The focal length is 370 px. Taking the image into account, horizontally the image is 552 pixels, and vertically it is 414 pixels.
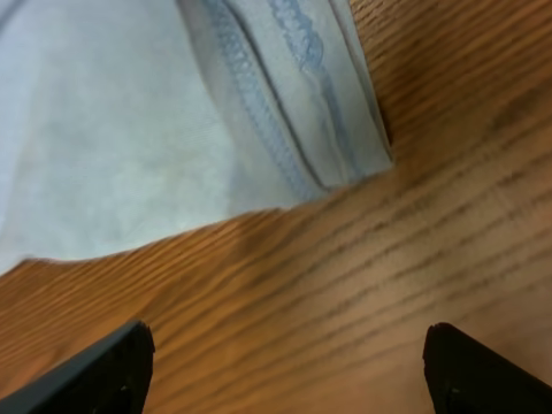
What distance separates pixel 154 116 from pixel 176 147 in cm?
1.3

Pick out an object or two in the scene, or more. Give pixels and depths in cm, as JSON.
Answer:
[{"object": "stitched hem", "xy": [263, 106], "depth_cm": 12.4}]

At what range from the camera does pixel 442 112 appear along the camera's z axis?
0.113 metres

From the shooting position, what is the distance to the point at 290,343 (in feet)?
0.540

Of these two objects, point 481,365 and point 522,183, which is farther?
point 522,183

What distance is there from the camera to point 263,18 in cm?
11.3

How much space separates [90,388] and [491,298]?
132 mm

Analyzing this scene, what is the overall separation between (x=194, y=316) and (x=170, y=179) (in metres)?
0.066

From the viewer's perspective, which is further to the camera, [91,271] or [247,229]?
[91,271]

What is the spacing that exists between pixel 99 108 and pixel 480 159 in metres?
0.132

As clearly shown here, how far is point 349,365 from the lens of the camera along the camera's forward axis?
0.534 feet

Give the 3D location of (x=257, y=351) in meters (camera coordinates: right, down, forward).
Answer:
(-0.009, 0.066, 0.171)

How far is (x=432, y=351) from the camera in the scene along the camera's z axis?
90 millimetres

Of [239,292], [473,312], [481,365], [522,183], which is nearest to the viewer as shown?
[481,365]

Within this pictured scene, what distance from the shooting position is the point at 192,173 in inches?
5.49

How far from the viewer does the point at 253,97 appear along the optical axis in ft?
0.404

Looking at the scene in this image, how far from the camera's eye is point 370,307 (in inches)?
5.82

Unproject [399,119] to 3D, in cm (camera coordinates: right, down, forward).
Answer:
(3.9, -2.8, 11.7)
